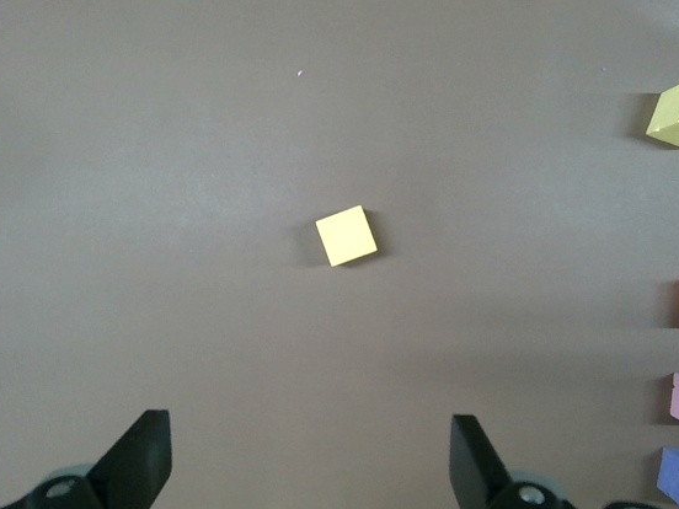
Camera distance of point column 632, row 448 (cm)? ~65.1 cm.
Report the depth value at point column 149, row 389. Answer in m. ~0.665 m.
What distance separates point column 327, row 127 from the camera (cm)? ~64.6 cm.
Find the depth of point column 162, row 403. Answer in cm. ~66.6 cm.
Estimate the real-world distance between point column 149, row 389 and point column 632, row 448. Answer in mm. ~678 mm.
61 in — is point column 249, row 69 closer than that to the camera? Yes.
